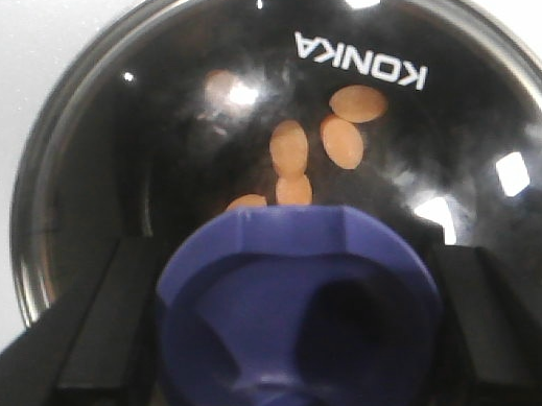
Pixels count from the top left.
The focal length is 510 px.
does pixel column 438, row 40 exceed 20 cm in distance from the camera no
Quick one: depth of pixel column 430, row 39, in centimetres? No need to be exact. about 14 cm
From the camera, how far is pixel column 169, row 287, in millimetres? about 94 mm
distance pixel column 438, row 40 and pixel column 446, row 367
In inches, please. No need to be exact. about 4 in
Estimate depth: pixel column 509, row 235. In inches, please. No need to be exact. about 6 in
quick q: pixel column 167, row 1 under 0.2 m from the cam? yes
